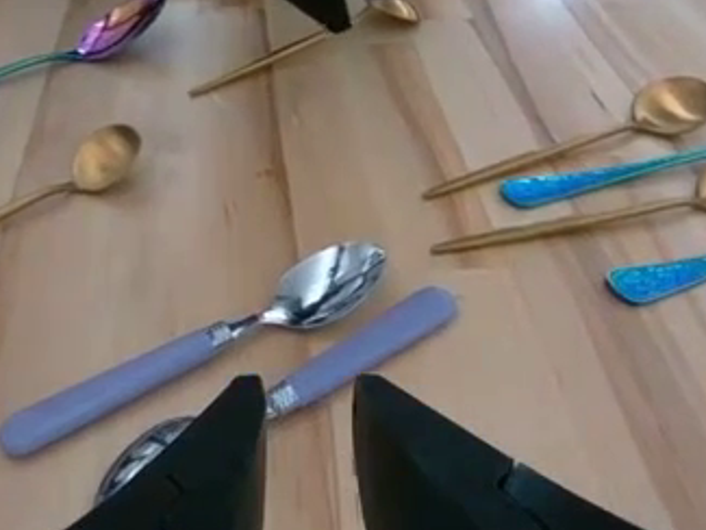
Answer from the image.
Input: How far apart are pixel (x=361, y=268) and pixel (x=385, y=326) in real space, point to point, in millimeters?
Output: 26 millimeters
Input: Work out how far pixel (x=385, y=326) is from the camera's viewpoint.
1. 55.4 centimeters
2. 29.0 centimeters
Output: 2.
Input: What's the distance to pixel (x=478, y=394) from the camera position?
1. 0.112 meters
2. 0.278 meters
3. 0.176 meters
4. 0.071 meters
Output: 2.
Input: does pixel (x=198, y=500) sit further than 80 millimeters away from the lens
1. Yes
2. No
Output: 2.
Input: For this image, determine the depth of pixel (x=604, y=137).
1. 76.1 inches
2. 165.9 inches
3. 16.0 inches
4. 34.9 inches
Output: 3.
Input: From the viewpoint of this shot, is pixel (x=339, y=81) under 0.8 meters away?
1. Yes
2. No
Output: 1.
